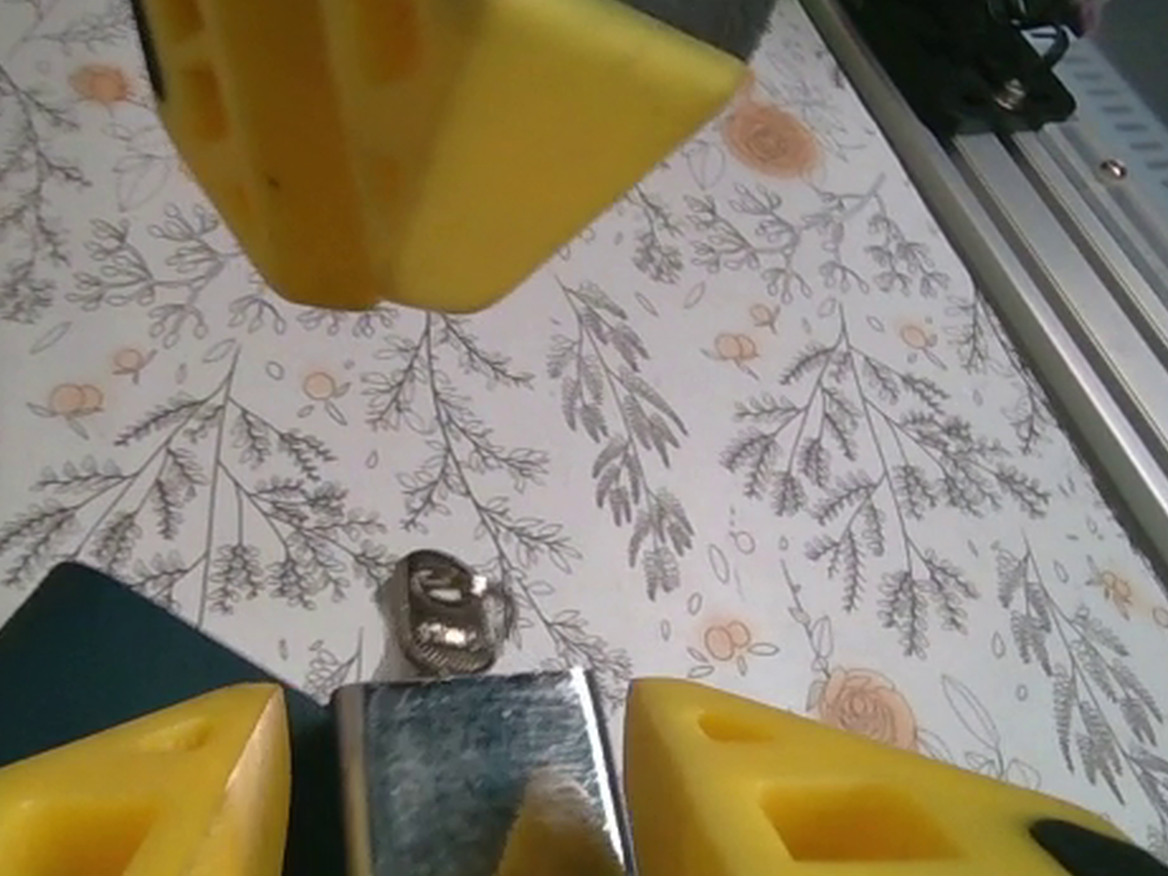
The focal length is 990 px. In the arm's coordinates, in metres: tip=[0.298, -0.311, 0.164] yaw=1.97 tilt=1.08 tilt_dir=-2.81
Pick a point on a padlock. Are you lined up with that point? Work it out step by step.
Padlock: pixel (482, 806)
Where the gripper would land, going straight down: (452, 739)
Offset right in the image ≈ 0.003 m
Offset up in the image ≈ -0.007 m
Image right, in the arm's axes = (cos(yaw), sin(yaw)) = (cos(1.97), sin(1.97)) = (-0.389, 0.921)
Image up, in the arm's axes = (-sin(yaw), cos(yaw)) = (-0.921, -0.389)
Move = offset right * image right + offset up * image up = 0.003 * (-0.389, 0.921) + (-0.007) * (-0.921, -0.389) = (0.005, 0.005) m
Goal = tip + move = (0.298, -0.311) + (0.005, 0.005) = (0.303, -0.306) m
Distance to move = sqrt(0.005^2 + 0.005^2) = 0.007 m
Lined up (within 0.02 m)? 0.007 < 0.02, so yes
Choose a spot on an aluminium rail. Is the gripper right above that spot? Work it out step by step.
Aluminium rail: pixel (1040, 317)
Where the gripper would land, going straight down: (452, 739)
Offset right in the image ≈ 0.231 m
Offset up in the image ≈ 0.189 m
Image right, in the arm's axes = (cos(yaw), sin(yaw)) = (cos(1.97), sin(1.97)) = (-0.389, 0.921)
Image up, in the arm's axes = (-sin(yaw), cos(yaw)) = (-0.921, -0.389)
Move = offset right * image right + offset up * image up = 0.231 * (-0.389, 0.921) + 0.189 * (-0.921, -0.389) = (-0.264, 0.139) m
Goal = tip + move = (0.298, -0.311) + (-0.264, 0.139) = (0.034, -0.172) m
Distance to move = sqrt((-0.264)^2 + 0.139^2) = 0.298 m
Lined up (within 0.02 m)? 0.298 >= 0.02, so no
